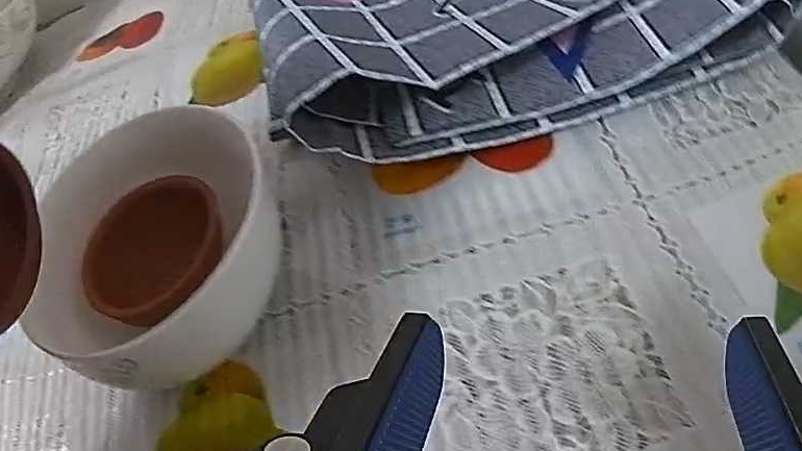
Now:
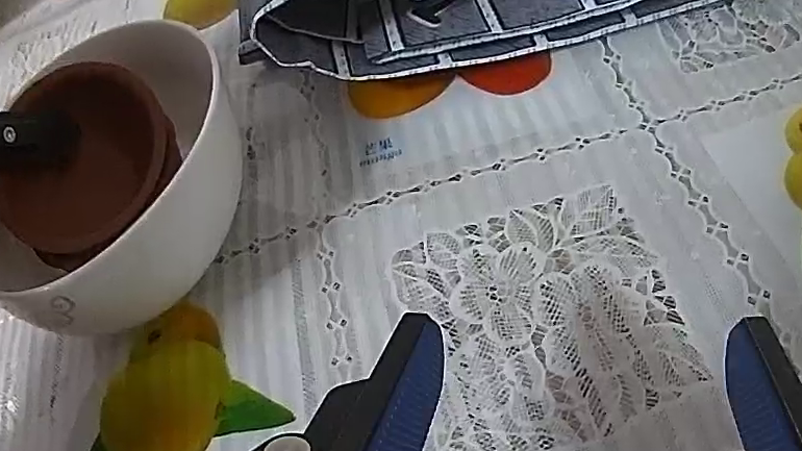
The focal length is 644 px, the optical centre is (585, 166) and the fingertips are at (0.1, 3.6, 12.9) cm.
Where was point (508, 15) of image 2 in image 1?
[515, 99]
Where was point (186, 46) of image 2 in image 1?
[230, 136]
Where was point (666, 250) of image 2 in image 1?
[655, 314]
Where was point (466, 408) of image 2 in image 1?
out of view
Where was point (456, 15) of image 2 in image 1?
[468, 100]
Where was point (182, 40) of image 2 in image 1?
[225, 129]
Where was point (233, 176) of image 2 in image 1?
[271, 247]
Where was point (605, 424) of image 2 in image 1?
out of view
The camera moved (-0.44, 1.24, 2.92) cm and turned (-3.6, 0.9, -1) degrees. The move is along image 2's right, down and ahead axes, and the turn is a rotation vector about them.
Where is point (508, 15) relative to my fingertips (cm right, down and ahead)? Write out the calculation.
In image 1: (515, 99)
Lens distortion: too large to triangulate
Depth ≈ 24.9 cm
Right of the camera ≈ -3.0 cm
Down from the camera ≈ -6.0 cm
Offset = (right, down, depth) − fingertips = (-3.0, -6.0, 24.9) − (0.1, 3.6, 12.9) = (-3.1, -9.6, 12.0) cm
Is that point where the fingertips would close? no
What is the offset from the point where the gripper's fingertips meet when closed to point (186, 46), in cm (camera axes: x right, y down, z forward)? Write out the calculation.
In image 1: (230, 136)
Lens distortion: too large to triangulate
Depth ≈ 19.3 cm
Right of the camera ≈ -14.1 cm
Down from the camera ≈ -4.3 cm
Offset = (right, down, depth) − fingertips = (-14.1, -4.3, 19.3) − (0.1, 3.6, 12.9) = (-14.2, -7.9, 6.4) cm
Is that point where the fingertips would close? no
